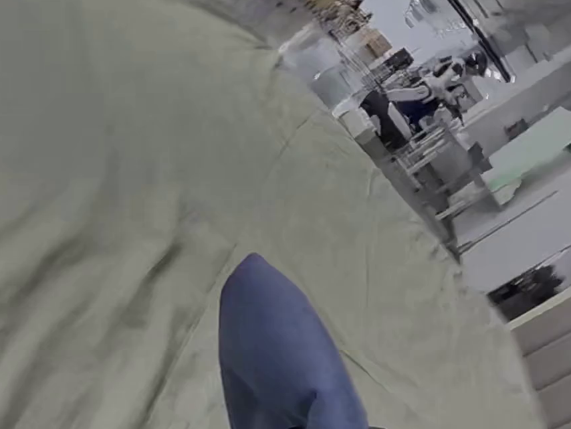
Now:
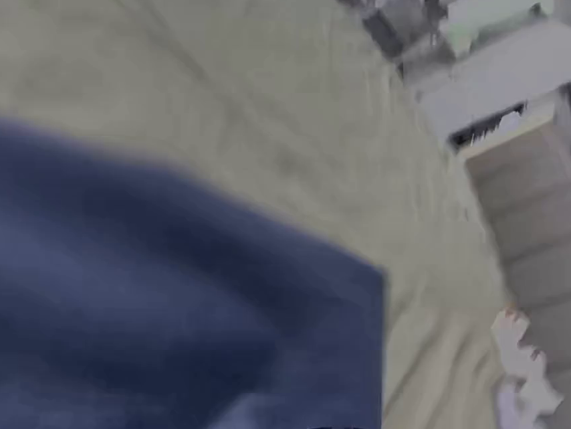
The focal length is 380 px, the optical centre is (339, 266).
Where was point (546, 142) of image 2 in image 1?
out of view
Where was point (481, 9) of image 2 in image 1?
[520, 155]
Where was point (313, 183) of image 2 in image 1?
out of view
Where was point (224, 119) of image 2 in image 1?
[378, 410]
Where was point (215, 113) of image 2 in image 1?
[374, 408]
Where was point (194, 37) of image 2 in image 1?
[354, 350]
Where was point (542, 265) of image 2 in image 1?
out of view
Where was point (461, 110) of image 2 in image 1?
[509, 261]
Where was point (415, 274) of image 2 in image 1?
out of view
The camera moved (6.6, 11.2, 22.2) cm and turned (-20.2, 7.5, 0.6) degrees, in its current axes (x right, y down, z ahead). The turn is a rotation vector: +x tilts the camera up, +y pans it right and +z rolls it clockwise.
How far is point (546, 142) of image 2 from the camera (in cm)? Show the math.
In image 1: out of view, so can't triangulate
Depth by eye ≈ 104.2 cm
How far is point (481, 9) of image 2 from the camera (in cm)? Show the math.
In image 1: (520, 155)
Lens distortion: too large to triangulate
Depth by eye ≈ 326.2 cm
